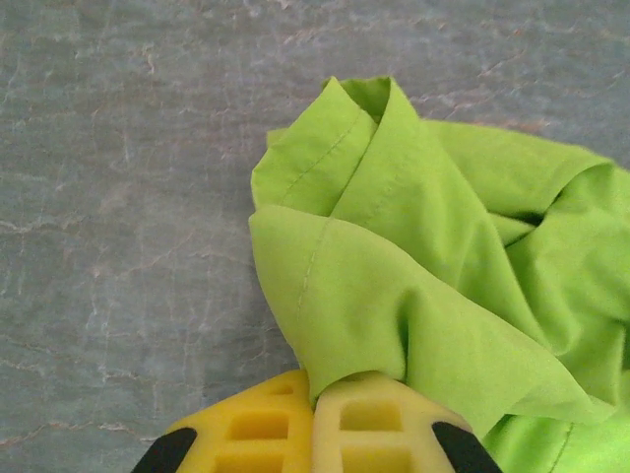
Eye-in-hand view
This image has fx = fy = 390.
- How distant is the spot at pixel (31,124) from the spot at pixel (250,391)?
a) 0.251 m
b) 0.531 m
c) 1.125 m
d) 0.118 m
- a)
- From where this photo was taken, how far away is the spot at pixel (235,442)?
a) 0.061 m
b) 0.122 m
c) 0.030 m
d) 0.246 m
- a)
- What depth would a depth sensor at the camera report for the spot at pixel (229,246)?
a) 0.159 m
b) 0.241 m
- b)
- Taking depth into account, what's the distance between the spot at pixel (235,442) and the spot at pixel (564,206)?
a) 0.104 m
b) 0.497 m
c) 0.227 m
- c)
